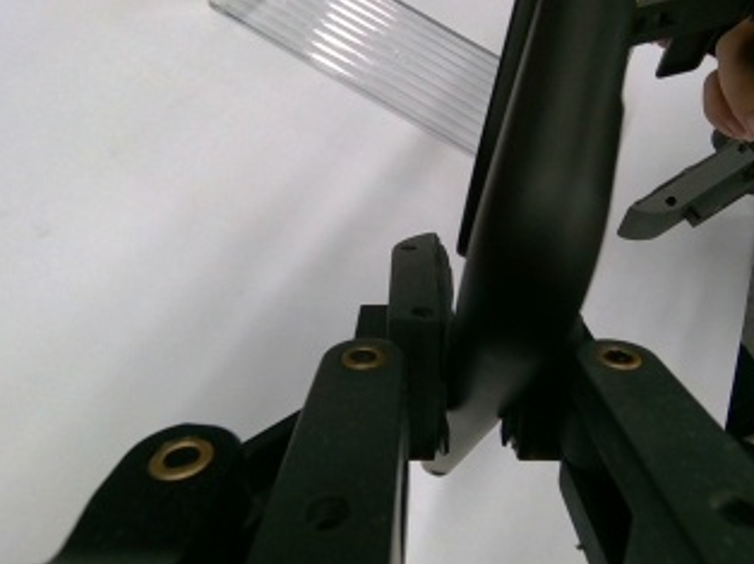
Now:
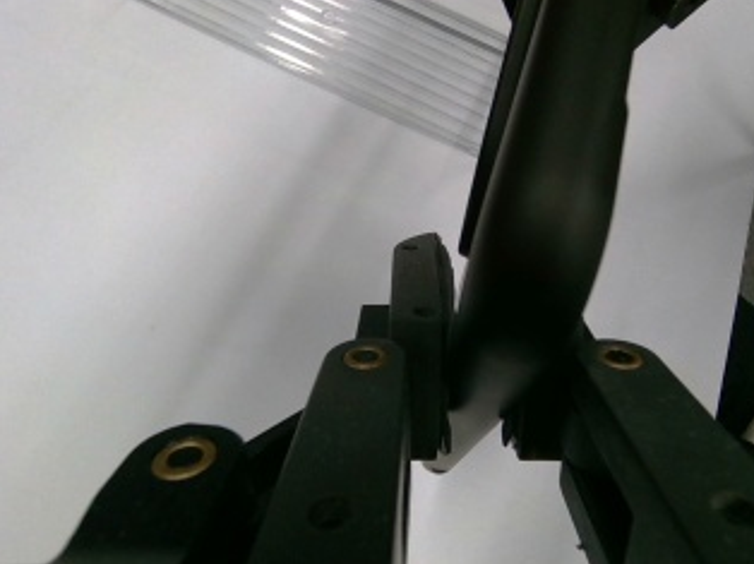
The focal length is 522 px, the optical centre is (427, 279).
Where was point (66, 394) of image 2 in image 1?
[159, 340]
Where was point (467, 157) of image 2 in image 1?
hidden
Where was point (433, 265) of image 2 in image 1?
on the gripper
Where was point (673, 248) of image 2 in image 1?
[686, 279]
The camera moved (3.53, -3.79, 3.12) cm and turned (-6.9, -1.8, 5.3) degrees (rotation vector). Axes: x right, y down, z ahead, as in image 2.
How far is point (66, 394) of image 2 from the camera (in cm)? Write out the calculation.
In image 1: (159, 340)
Lens distortion: small
Corrected for the turn = (159, 340) rotated by (6.9, 1.8, -5.3) degrees = (185, 300)
Shift in x = 185 - 66 = 119 px
Pixels from centre = 185 - 427 = -242 px
Depth = (focal length * move right - pixels from centre * move ahead) / shift = (522 * 3.53 - (-242) * 3.12) / 119 = (1842.66 - (-755.04)) / 119 = 2597.7 / 119 = 21.8 cm
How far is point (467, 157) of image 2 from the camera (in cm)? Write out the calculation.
In image 1: hidden, so can't triangulate
Depth ~ 29.0 cm
